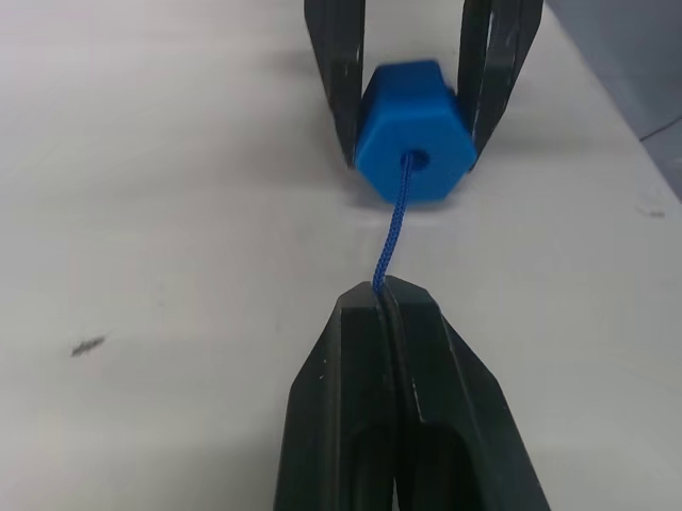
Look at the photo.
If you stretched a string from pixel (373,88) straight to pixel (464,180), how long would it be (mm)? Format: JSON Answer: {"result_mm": 38}
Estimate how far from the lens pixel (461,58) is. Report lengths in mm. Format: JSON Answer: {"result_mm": 115}
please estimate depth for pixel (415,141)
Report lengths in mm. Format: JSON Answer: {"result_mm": 106}
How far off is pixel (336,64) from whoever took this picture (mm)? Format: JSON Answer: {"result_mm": 106}
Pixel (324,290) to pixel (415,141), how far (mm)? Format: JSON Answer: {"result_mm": 44}
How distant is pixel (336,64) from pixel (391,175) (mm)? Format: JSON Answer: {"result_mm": 31}
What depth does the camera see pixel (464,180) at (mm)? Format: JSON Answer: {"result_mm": 126}
